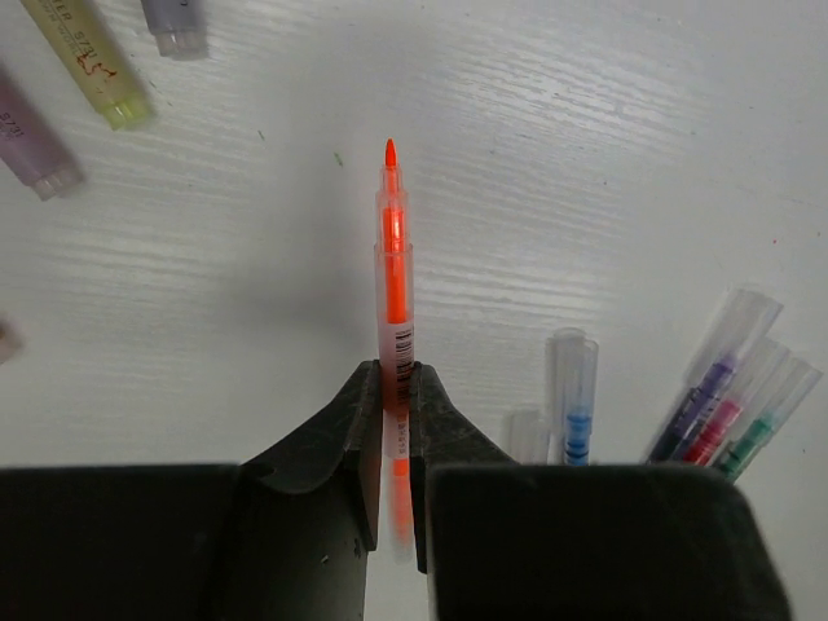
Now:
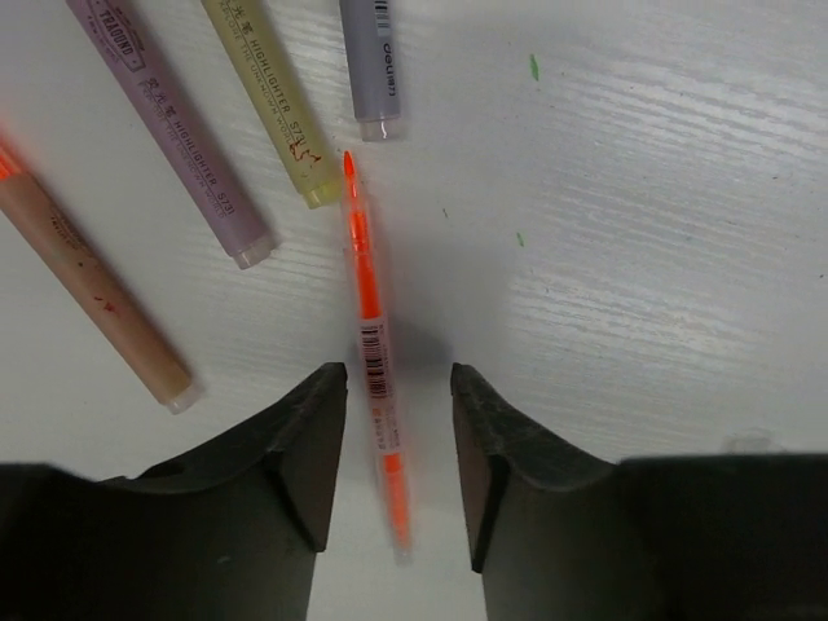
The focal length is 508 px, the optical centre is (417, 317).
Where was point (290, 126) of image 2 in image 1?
[74, 36]
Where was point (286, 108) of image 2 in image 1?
[67, 15]
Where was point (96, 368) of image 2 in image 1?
out of view
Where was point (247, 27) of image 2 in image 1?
out of view
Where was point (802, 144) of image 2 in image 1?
[579, 61]
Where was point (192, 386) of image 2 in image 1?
[5, 344]
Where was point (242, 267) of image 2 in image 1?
[44, 198]
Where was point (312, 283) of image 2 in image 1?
[130, 217]
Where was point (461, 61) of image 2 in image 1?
out of view
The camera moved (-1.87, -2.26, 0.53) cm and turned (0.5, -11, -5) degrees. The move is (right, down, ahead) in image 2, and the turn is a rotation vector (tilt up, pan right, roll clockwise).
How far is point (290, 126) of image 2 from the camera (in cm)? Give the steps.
Same point in image 1: (74, 36)
Lens distortion: small
With the camera's turn undone = (74, 36) rotated by (-0.5, 11, 5) degrees = (224, 46)
Shift in y = 46 − 126 = -80 px
Pixels from centre = 46 − 317 = -271 px
Depth = (focal length × move down − pixels from centre × move ahead) ÷ shift = (508 × (-2.26) − (-271) × 0.53) ÷ (-80) = (-1148.08 − (-143.63)) ÷ (-80) = -1004.45 ÷ (-80) = 12.6 cm
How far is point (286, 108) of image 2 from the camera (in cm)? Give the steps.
Same point in image 1: (67, 15)
Lens distortion: small
With the camera's turn undone = (67, 15) rotated by (-0.5, 11, 5) degrees = (220, 28)
Shift in y = 28 − 108 = -80 px
Pixels from centre = 28 − 317 = -289 px
Depth = (focal length × move down − pixels from centre × move ahead) ÷ shift = (508 × (-2.26) − (-289) × 0.53) ÷ (-80) = (-1148.08 − (-153.17)) ÷ (-80) = -994.91 ÷ (-80) = 12.4 cm
